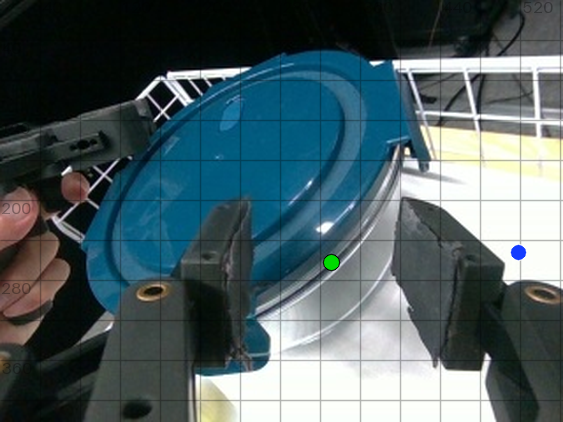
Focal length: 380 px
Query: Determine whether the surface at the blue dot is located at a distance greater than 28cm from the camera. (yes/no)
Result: No.
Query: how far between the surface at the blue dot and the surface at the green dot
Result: 8.8cm.
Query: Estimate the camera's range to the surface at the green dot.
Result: 12.2cm.
